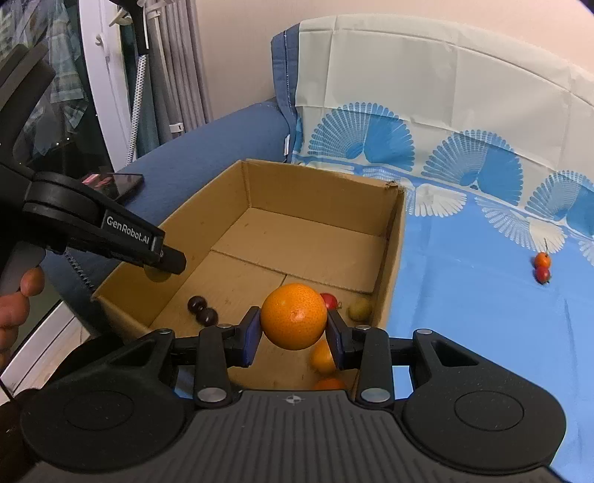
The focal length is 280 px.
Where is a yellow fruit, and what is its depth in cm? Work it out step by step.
Pixel: (293, 314)
Endpoints: (293, 283), (293, 350)
Span in pixels = 350 - 283 = 67 px
Real span: about 3.2 cm
Depth = focal length * real span / span in pixels = 280 * 3.2 / 67 = 13.4 cm
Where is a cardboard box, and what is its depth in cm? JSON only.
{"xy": [267, 225], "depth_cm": 47.8}
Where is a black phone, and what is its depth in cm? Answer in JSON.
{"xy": [116, 187], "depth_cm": 33.6}
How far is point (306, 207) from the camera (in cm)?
47.2
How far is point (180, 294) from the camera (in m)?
0.366
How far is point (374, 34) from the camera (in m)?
0.488
